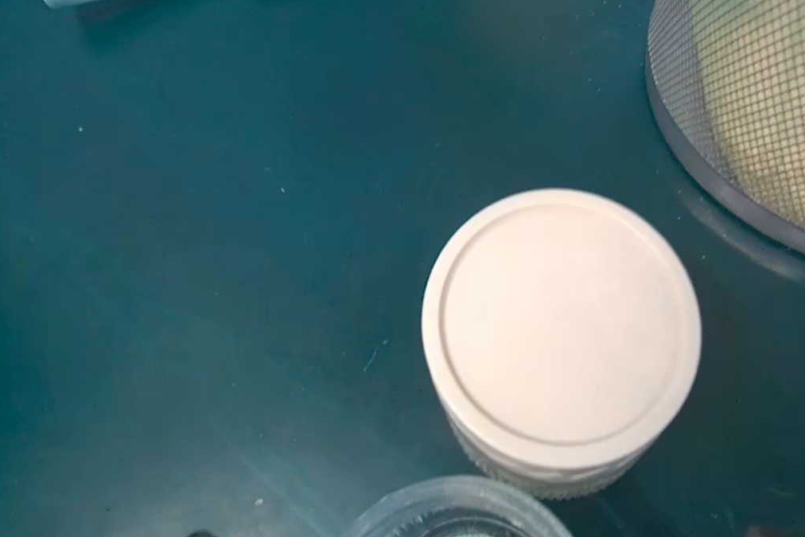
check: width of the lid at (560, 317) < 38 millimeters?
No
